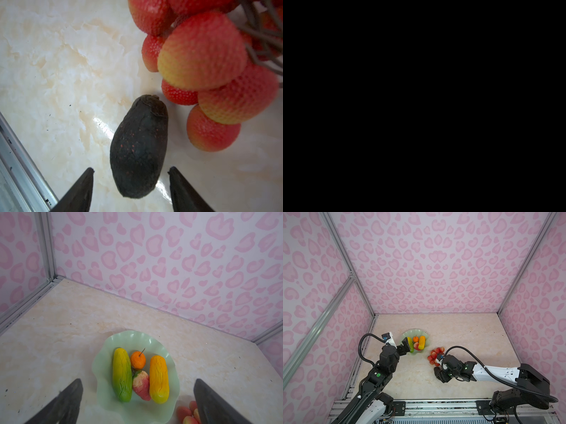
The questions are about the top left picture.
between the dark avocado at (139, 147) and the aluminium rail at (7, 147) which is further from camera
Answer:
The aluminium rail.
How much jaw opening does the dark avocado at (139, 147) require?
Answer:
~4.9 centimeters.
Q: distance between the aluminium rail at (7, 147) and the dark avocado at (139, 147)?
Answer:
~24.2 centimeters.
